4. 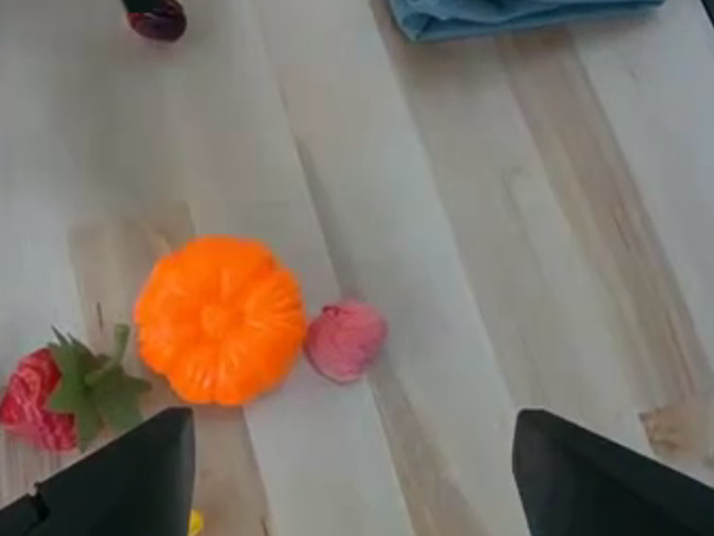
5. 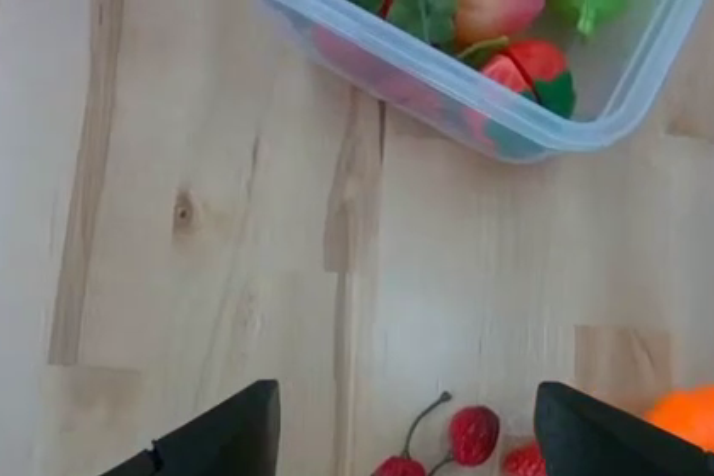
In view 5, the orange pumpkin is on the right.
